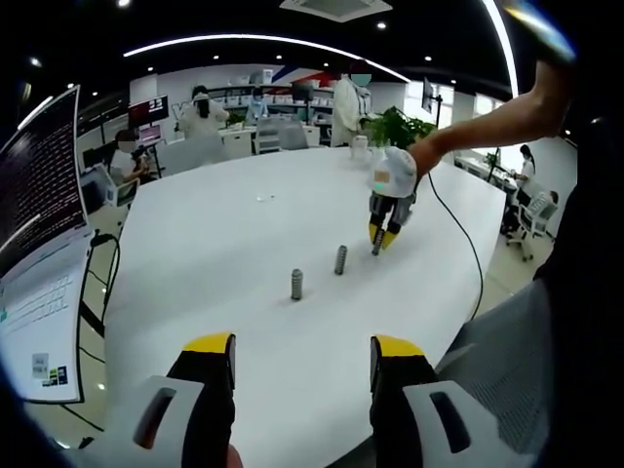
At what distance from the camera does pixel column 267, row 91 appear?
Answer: 4.436 m.
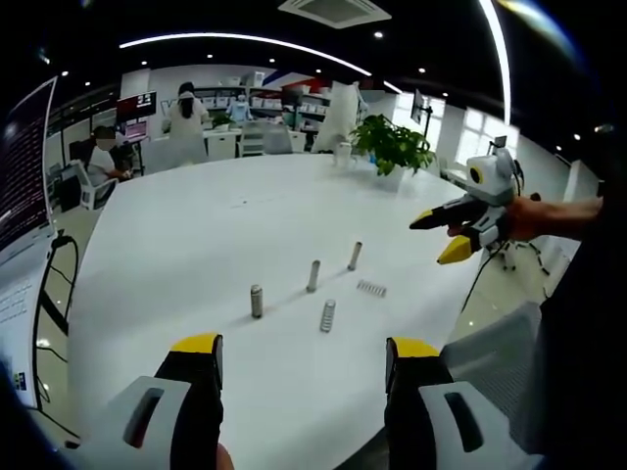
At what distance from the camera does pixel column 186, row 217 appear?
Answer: 0.474 m.
